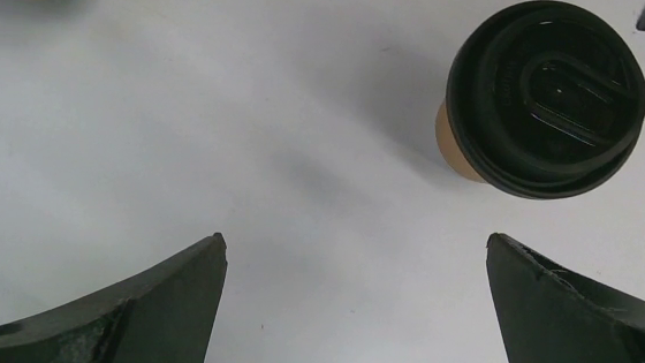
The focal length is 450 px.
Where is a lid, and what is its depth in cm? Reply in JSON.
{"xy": [548, 97], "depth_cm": 18.8}
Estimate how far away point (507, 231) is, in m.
0.288
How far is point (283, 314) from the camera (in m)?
0.276
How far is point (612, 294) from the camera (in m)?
0.094
